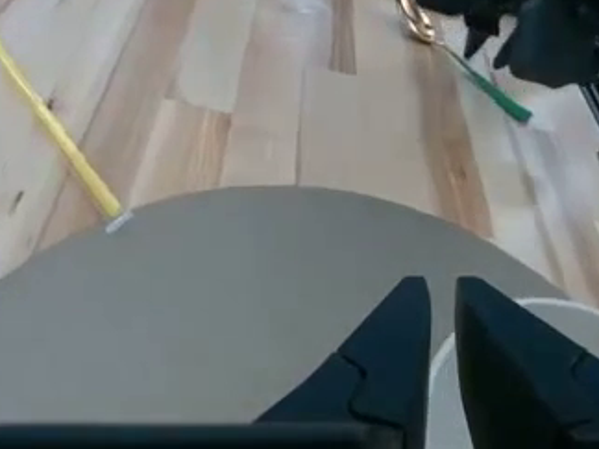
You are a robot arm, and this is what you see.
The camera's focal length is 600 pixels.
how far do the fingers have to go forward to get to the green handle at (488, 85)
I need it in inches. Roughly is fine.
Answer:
17
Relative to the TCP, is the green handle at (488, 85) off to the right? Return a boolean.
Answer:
true
